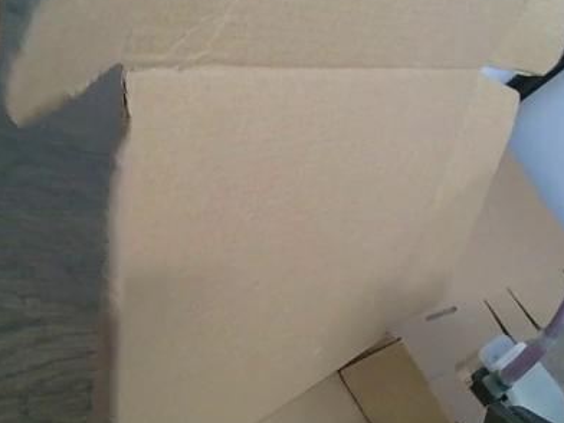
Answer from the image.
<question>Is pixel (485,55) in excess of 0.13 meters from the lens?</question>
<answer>Yes.</answer>
